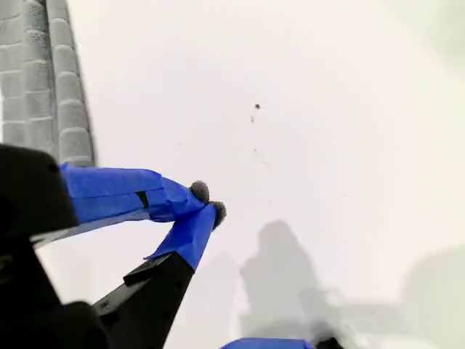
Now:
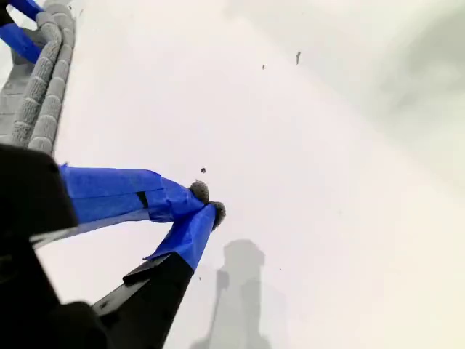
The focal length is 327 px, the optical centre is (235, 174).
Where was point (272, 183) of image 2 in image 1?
[327, 122]
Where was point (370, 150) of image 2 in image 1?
[426, 83]
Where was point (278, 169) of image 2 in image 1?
[333, 108]
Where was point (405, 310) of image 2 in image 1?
[454, 223]
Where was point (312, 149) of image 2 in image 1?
[366, 85]
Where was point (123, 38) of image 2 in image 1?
out of view
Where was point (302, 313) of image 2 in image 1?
[366, 231]
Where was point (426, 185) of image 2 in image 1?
out of view
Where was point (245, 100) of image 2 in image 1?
[287, 32]
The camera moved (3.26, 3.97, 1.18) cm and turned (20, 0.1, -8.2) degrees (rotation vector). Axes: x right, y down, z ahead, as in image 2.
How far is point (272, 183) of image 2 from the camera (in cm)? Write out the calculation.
Match in image 1: (327, 122)
Lens distortion: small
With the camera's turn undone = (327, 122) rotated by (-20, -0.1, 8.2) degrees = (326, 251)
Parallax in y = 251 − 183 = 68 px
Pixels from centre = 251 − 174 = 77 px
Depth = (focal length × move down − pixels from centre × move ahead) / parallax = (327 × 3.97 − 77 × 1.18) / 68 = (1298.19 − 90.86) / 68 = 1207.33 / 68 = 17.8 cm
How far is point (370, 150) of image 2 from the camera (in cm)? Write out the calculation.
Match in image 1: (426, 83)
Lens distortion: small
With the camera's turn undone = (426, 83) rotated by (-20, -0.1, 8.2) degrees = (424, 226)
Parallax in y = 226 − 150 = 76 px
Pixels from centre = 226 − 174 = 52 px
Depth = (focal length × move down − pixels from centre × move ahead) / parallax = (327 × 3.97 − 52 × 1.18) / 76 = (1298.19 − 61.36) / 76 = 1236.83 / 76 = 16.3 cm
